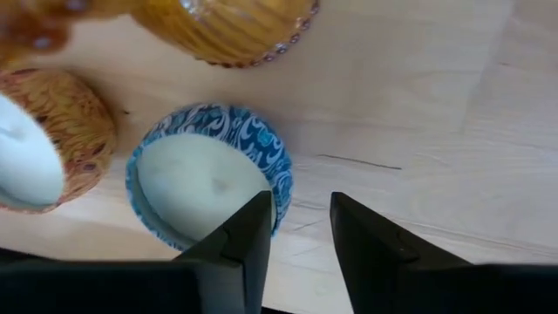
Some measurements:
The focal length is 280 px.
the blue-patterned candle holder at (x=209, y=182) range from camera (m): 0.11
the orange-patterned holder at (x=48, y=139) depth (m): 0.10
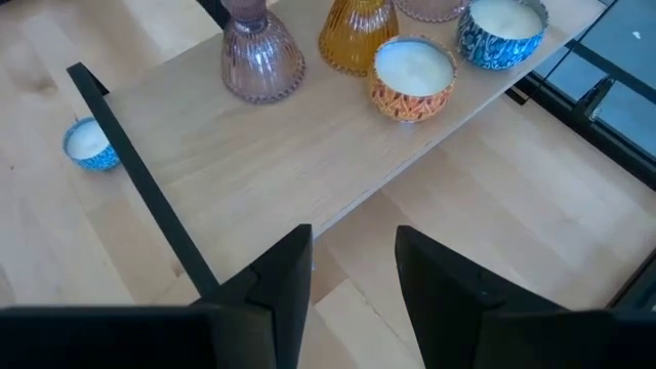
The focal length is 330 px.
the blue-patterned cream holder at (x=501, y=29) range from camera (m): 0.24
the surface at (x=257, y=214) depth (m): 0.22
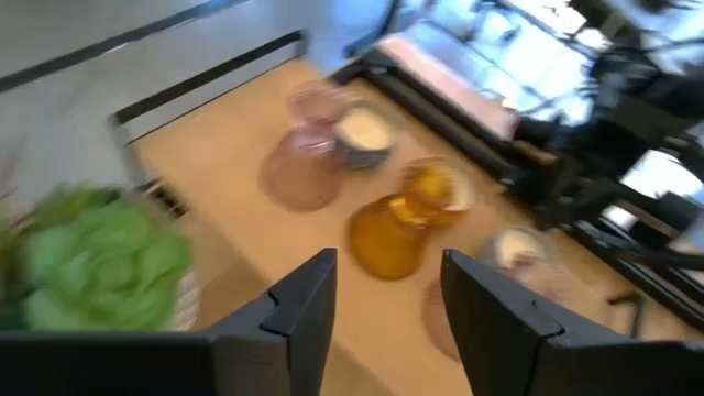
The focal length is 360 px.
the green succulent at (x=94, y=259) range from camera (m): 0.23
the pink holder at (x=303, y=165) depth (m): 0.28
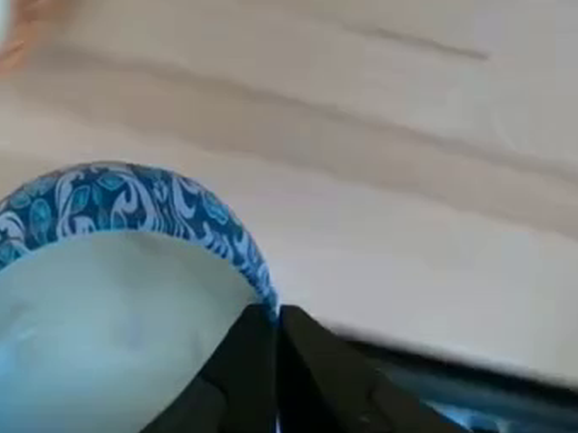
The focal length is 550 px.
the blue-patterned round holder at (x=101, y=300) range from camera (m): 0.10
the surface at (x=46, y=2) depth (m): 0.15
